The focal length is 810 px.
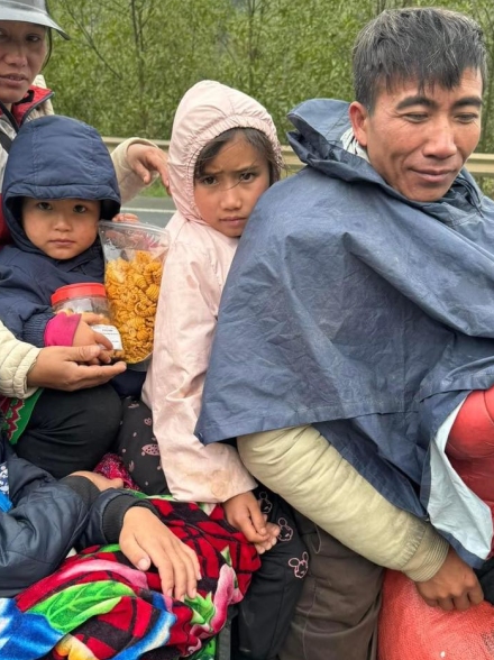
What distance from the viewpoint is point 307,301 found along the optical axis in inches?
66.6

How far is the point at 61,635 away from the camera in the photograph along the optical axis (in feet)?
4.52

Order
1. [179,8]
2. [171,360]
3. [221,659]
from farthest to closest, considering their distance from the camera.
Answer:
[179,8]
[171,360]
[221,659]

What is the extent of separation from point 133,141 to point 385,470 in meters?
1.59

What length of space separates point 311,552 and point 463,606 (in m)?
0.35

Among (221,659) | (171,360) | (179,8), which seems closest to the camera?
(221,659)

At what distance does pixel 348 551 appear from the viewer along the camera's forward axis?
185 cm

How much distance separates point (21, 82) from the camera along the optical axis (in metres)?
2.45

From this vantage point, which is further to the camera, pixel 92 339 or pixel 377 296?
pixel 92 339

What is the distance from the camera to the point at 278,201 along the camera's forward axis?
5.97 ft

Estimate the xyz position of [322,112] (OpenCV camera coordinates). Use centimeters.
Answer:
(18, -52, 195)

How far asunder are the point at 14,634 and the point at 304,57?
45.3 ft

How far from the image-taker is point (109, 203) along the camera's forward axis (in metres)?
2.32

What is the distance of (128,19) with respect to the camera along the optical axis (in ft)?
46.8

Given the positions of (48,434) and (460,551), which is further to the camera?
(48,434)

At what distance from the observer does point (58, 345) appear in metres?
2.04

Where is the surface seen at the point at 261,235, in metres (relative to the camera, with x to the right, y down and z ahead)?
(0.03, -0.21, 1.77)

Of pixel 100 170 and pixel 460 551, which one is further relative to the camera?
pixel 100 170

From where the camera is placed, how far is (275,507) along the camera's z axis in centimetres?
191

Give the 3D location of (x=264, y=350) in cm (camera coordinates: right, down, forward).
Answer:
(4, 4, 172)

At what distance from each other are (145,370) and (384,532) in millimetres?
774

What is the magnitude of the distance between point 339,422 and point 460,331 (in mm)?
317

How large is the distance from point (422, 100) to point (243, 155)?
1.78 feet
